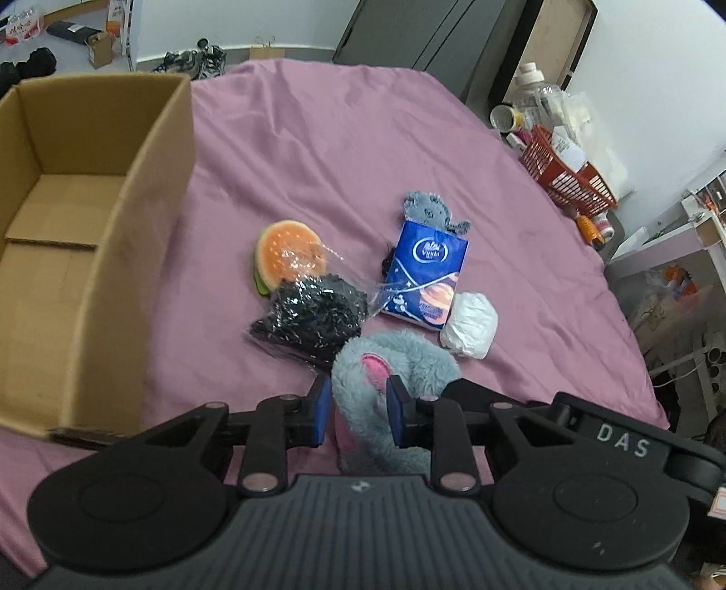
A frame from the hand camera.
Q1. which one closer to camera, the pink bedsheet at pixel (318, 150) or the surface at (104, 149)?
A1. surface at (104, 149)

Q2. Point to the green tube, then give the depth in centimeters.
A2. green tube not found

